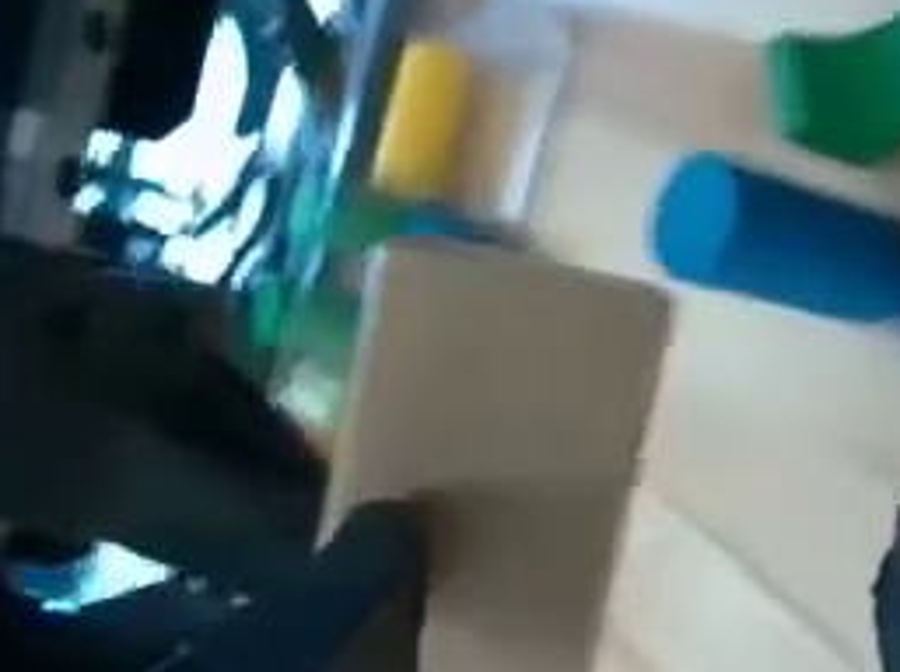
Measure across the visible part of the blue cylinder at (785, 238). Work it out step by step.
Real size: about 2.6 cm
Edges: (771, 299), (798, 187)
Apparent size = sqrt((798 - 771)^2 + (299 - 187)^2) = 115 px
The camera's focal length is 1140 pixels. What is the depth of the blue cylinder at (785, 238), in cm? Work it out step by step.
Depth = focal length * real size / apparent size = 1140 * 2.6 / 115 = 25.8 cm
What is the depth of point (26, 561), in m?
0.167
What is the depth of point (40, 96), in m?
0.149
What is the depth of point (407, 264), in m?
0.109
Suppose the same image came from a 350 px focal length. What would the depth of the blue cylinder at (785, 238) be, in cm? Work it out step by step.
Depth = focal length * real size / apparent size = 350 * 2.6 / 115 = 7.9 cm
